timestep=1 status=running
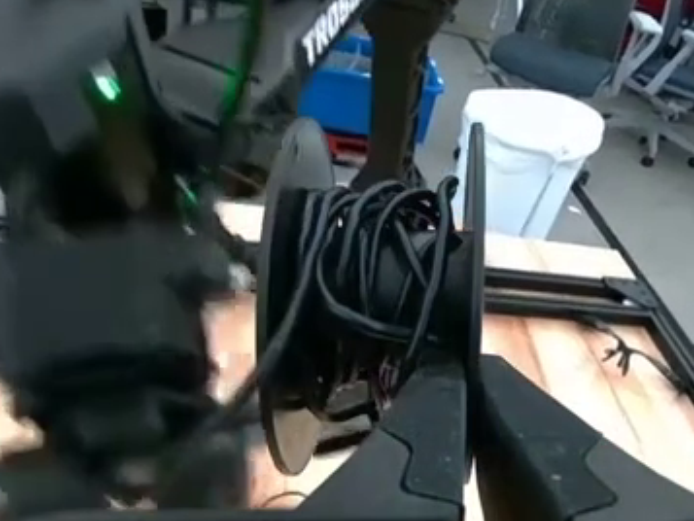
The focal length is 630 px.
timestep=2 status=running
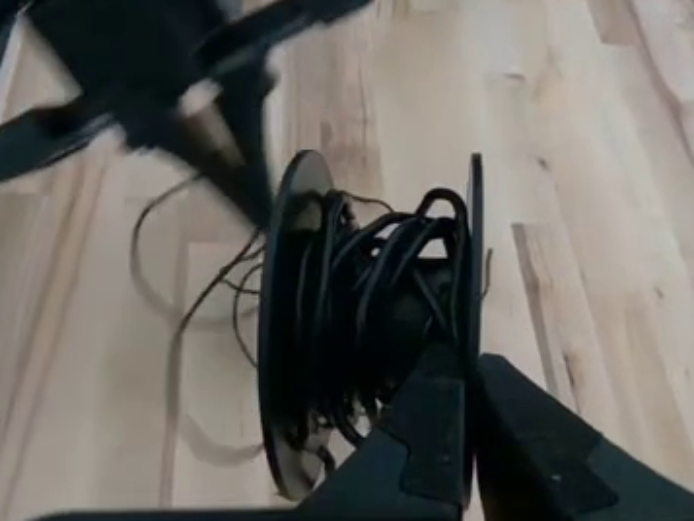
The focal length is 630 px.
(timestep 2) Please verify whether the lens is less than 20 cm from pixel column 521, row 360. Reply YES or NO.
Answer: NO
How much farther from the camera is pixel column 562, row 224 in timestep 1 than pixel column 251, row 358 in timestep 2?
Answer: 226.7 cm
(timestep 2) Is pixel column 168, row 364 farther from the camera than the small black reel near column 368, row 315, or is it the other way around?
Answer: pixel column 168, row 364
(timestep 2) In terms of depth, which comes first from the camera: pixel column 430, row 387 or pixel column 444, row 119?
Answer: pixel column 430, row 387
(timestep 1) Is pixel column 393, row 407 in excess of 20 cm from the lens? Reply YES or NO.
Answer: NO
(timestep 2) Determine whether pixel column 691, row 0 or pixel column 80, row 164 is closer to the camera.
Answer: pixel column 80, row 164
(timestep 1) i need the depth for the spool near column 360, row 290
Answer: 12.1 cm
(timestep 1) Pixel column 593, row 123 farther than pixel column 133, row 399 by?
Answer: 169.1 cm
